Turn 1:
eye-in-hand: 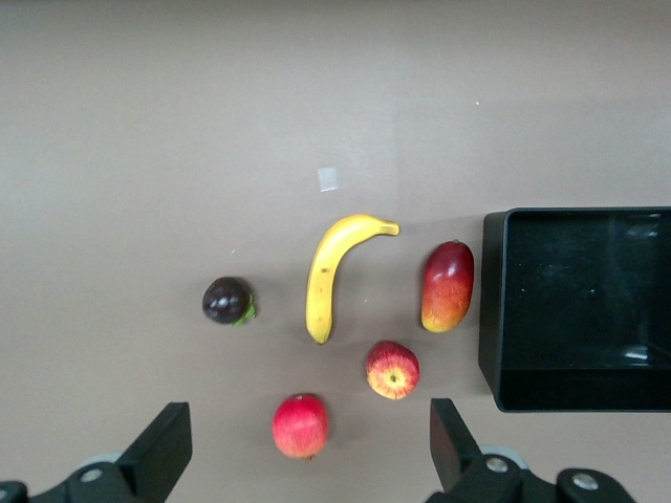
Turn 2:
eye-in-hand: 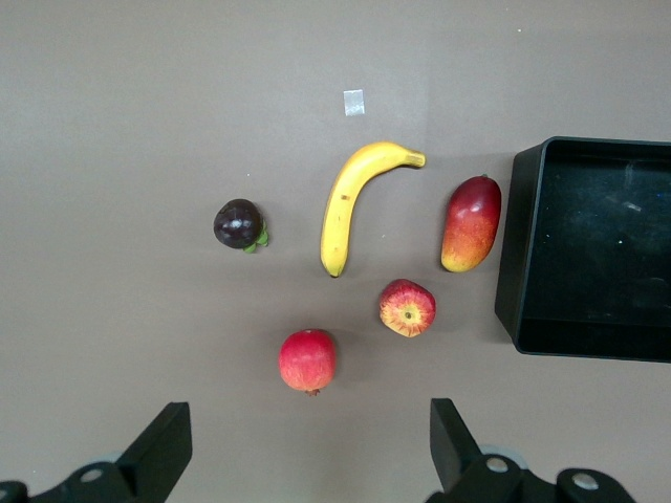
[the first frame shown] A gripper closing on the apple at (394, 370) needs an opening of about 7.0 centimetres.
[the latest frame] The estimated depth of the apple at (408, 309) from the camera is 49.1 centimetres.
